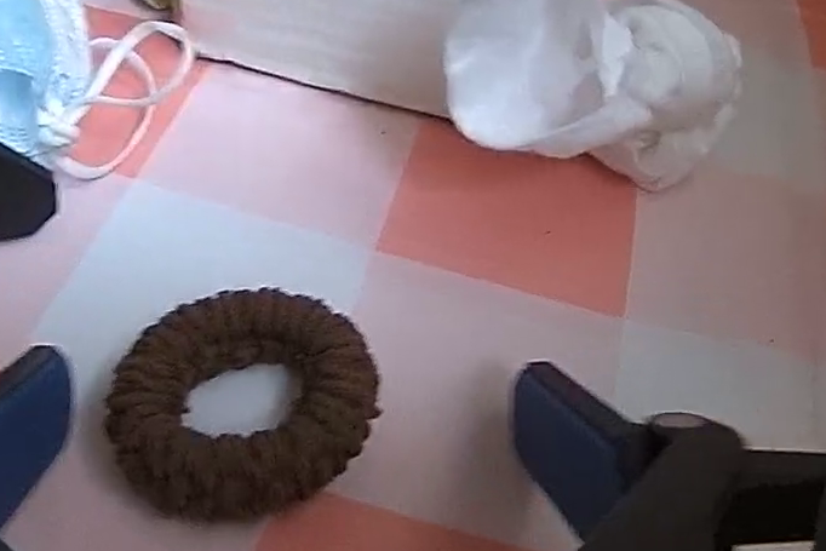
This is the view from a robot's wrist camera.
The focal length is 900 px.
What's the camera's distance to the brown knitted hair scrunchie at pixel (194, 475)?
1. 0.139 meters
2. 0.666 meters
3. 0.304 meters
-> 1
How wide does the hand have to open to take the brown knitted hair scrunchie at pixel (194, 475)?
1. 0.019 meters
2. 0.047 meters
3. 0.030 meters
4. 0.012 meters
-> 2
